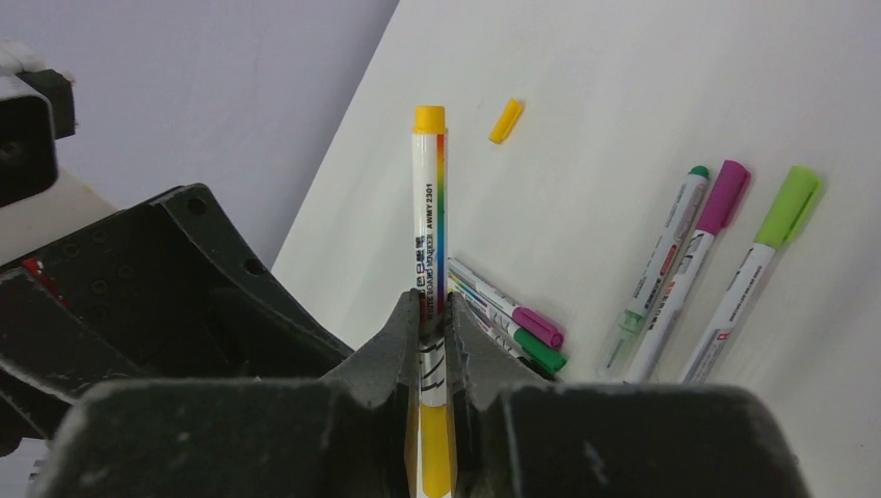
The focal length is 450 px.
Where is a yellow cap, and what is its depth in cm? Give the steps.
Position in the image: (512, 111)
Edge pixels: (495, 142), (518, 101)
Size in pixels = √((518 - 495)² + (142 - 101)²) = 47 px
True size ≈ 4.0 cm
Depth = focal length × true size / size in pixels = 450 × 4.0 / 47 = 38.3 cm
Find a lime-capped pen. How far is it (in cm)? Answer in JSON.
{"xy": [794, 204], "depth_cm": 21.3}
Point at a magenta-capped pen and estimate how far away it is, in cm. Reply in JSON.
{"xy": [732, 181], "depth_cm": 23.7}
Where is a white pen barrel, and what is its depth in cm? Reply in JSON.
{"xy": [747, 277], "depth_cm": 21.8}
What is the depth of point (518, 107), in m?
0.395
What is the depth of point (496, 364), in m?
0.086
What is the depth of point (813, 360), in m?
0.196
